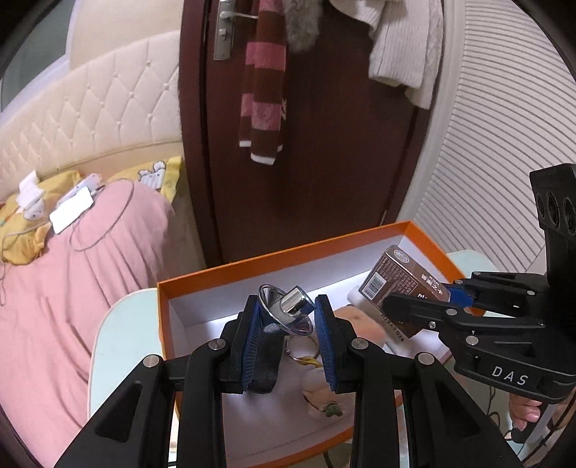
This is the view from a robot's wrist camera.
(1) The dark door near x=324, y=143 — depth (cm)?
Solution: 60.8
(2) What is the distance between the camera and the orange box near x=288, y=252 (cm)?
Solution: 15.6
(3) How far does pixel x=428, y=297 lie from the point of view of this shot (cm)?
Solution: 11.2
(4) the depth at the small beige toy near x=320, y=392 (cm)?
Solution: 11.8
